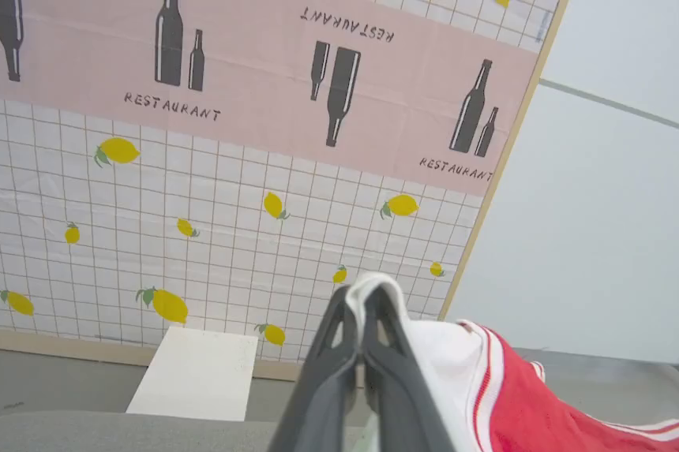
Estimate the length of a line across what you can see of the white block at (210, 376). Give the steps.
Physical span ≈ 22.3 cm
Opposite edges: (147, 369), (251, 382)
Span in the image = √((251 - 147)² + (382 - 369)²) = 105 px
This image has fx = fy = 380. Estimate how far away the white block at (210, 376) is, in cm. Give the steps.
Depth = focal length · physical span / span in the image = 380 · 22.3 / 105 = 80.7 cm
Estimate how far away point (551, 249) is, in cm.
119.6
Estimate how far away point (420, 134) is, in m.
0.81
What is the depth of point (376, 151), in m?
0.81
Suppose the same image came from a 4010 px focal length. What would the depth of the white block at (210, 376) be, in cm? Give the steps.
Depth = focal length · physical span / span in the image = 4010 · 22.3 / 105 = 851.6 cm
